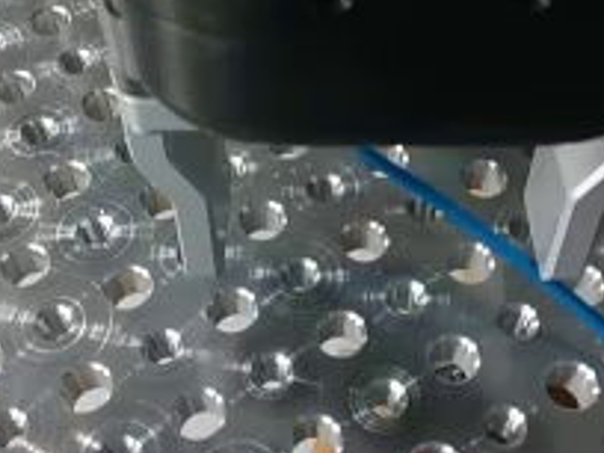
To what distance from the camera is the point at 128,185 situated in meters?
0.179

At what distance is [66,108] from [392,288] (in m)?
0.079

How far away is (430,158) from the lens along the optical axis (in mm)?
181

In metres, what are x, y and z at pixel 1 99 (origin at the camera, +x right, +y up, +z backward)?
(-0.064, 0.027, -0.193)

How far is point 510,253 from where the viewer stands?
0.168m

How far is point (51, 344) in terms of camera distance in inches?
6.33

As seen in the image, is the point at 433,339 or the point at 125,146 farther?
the point at 125,146

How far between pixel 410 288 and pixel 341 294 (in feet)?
0.041

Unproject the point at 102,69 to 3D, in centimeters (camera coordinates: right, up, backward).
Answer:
(-4.3, 3.4, -19.5)

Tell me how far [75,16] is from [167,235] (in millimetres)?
64

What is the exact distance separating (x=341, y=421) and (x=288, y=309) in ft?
0.076

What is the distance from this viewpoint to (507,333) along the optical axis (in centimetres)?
16.1

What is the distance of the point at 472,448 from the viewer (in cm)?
14.9

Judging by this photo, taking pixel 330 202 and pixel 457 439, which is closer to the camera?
pixel 457 439

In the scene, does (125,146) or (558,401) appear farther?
(125,146)

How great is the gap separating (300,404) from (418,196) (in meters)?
0.048

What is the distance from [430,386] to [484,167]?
0.159ft

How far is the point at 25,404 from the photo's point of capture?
0.509 feet

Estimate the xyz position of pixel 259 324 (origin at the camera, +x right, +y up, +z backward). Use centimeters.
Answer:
(-0.8, -1.8, -16.2)

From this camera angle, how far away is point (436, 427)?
0.497 feet

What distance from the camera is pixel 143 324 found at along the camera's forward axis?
163 mm
